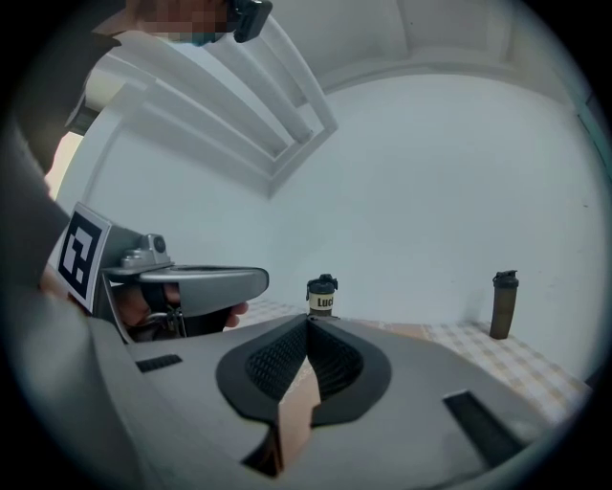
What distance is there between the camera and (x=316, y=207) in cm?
78.2

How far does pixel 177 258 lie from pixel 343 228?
0.796m

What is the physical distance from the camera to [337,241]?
700 millimetres

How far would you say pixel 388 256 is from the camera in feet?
1.886

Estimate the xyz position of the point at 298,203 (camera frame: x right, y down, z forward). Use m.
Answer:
(-0.051, -0.244, 0.844)

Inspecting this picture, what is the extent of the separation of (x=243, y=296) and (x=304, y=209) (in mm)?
746

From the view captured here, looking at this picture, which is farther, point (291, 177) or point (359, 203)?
point (291, 177)

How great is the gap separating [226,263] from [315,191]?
640 millimetres

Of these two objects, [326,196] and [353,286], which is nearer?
[353,286]

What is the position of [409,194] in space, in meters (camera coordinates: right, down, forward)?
(0.460, -0.222, 0.551)

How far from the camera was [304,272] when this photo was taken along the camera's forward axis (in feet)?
2.526

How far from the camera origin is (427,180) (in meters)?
0.511

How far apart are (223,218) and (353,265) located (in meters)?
0.717

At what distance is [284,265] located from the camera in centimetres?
84.1

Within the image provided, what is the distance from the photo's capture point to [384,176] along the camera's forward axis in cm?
61.3

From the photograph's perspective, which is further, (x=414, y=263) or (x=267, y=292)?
(x=267, y=292)

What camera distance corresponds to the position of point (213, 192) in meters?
0.667

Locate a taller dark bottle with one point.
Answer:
(503, 304)
